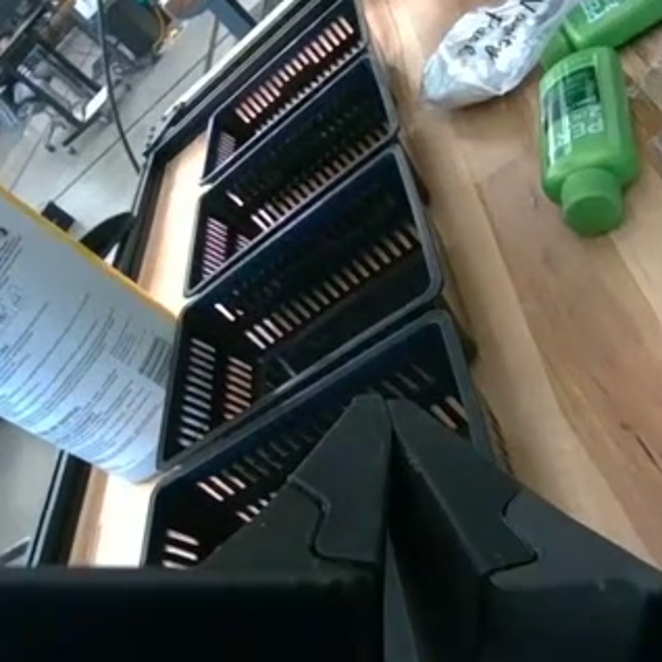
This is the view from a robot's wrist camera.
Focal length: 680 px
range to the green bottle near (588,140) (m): 0.276
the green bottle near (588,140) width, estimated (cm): 3.6
